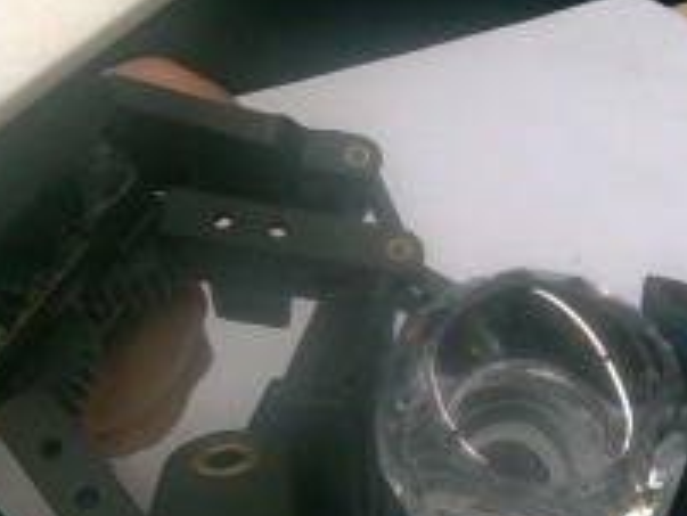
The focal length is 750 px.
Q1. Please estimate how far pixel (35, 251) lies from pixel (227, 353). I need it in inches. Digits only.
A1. 7.2

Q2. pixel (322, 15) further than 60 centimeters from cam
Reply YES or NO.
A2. YES

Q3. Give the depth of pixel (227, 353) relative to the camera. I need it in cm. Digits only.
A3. 30.9

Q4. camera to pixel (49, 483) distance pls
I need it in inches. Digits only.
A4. 4.7

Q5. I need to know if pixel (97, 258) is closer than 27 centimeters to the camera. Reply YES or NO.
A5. YES

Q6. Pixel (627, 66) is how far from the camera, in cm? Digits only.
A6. 45.7

